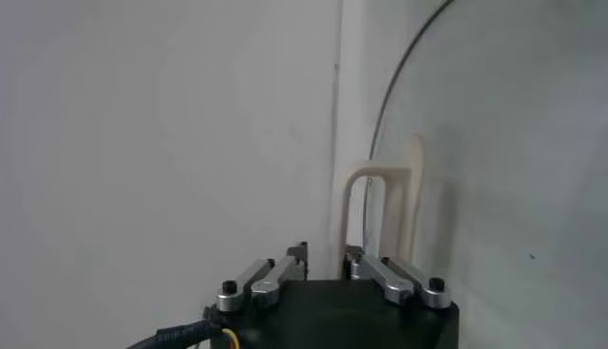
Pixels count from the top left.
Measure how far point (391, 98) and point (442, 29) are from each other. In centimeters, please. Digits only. 8.5
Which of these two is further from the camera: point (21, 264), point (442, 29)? point (21, 264)
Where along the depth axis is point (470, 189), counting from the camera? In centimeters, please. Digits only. 17.7
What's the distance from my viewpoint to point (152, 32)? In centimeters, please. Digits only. 46.8
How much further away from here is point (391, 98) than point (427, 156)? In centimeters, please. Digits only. 4.7
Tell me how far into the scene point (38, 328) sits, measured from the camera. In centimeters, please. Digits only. 54.3
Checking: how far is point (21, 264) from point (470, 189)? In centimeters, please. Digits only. 67.6
